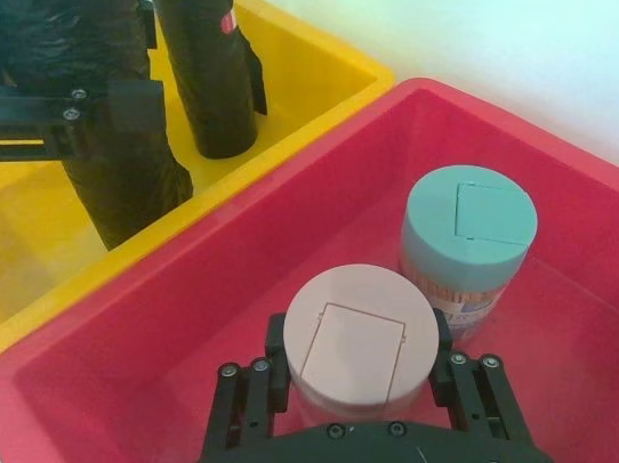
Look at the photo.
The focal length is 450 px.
[request] Looking at the pink-lidded jar located at column 361, row 336, how wide is it (m)? Digits only.
[reply] 0.05
[request] How far away does the teal-lidded jar located at column 467, row 238 sit from the point where this was shot (m)? Digits only.
[reply] 0.16
[request] What's the range from the camera to the pink-lidded jar located at column 361, row 336 (m)? Digits only.
[reply] 0.14
